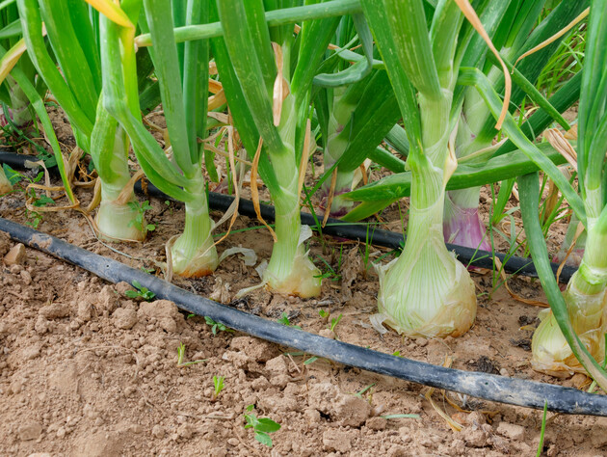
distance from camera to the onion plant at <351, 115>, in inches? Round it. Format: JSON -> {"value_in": 32}
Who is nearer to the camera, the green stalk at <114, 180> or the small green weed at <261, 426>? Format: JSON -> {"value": "small green weed"}
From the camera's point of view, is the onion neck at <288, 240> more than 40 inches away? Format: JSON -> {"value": false}
